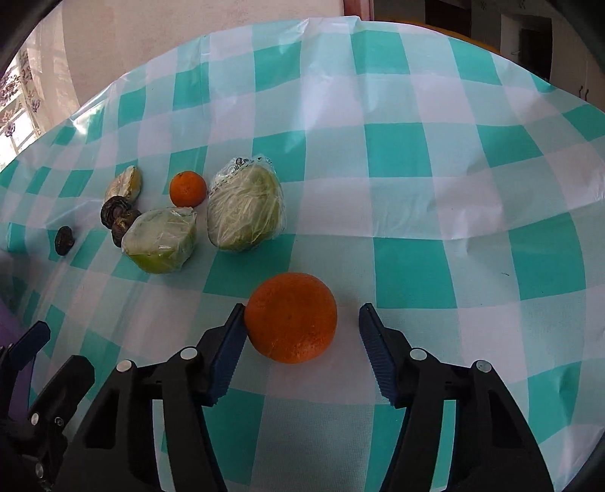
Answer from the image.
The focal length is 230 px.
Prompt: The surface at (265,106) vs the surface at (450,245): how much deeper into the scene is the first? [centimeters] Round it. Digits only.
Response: 6

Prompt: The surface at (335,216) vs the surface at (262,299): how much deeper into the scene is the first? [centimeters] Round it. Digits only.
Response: 8

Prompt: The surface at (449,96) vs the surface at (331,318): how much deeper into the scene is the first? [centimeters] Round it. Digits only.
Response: 6

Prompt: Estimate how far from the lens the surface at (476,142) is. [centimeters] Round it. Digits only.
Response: 15

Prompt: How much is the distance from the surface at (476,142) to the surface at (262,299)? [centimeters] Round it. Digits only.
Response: 22

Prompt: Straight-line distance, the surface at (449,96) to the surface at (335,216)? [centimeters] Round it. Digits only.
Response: 17

